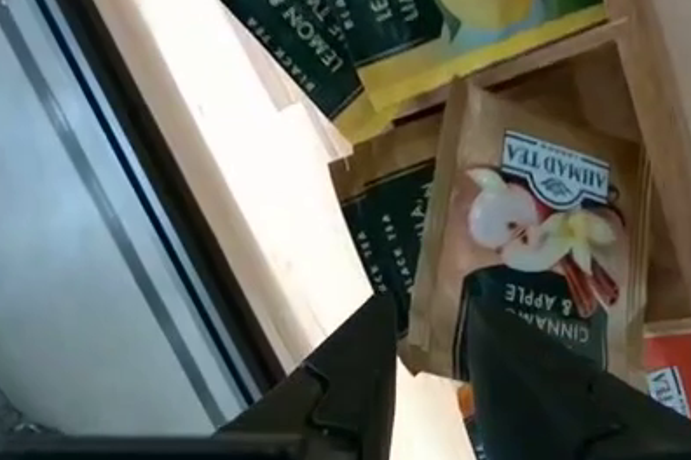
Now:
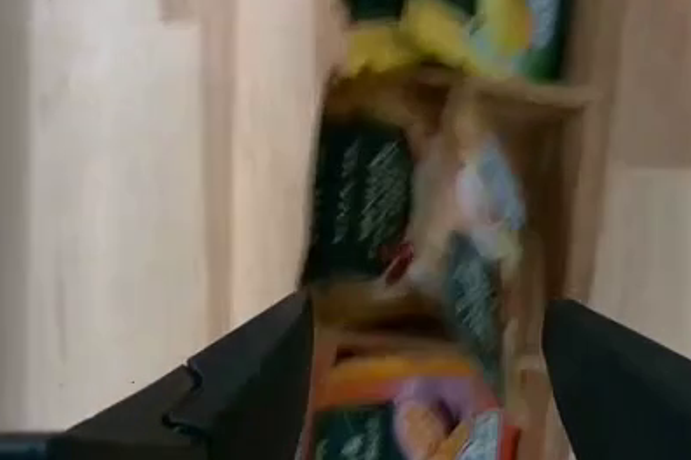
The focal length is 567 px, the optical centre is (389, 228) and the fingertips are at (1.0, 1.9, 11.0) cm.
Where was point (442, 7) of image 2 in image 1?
[402, 56]
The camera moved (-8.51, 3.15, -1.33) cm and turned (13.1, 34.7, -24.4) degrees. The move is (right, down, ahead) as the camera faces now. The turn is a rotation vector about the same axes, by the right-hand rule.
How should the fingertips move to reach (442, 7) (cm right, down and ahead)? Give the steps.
In image 1: (402, 56)
Lens distortion: small
Without the rotation = (402, 56) rotated by (-13.1, -34.7, 24.4) degrees = (91, 119)
Shift in x = 91 − 442 = -351 px
Pixels from centre = 91 − 389 = -298 px
Depth = (focal length × move right − pixels from centre × move ahead) / shift = (567 × (-8.51) − (-298) × (-1.33)) / (-351) = (-4825.17 − 396.34) / (-351) = -5221.51 / (-351) = 14.9 cm
Right of the camera = (x − centre x) × depth / focal length = (442 − 389) × 14.9 / 567 = 1.4 cm
Down from the camera = (y − centre y) × depth / focal length = (7 − 228) × 14.9 / 567 = -5.8 cm
From the fingertips = (right, down, depth) − fingertips = (1.4, -5.8, 14.9) − (1.0, 1.9, 11.0) = (0.4, -7.7, 3.9) cm
Between the fingers? no
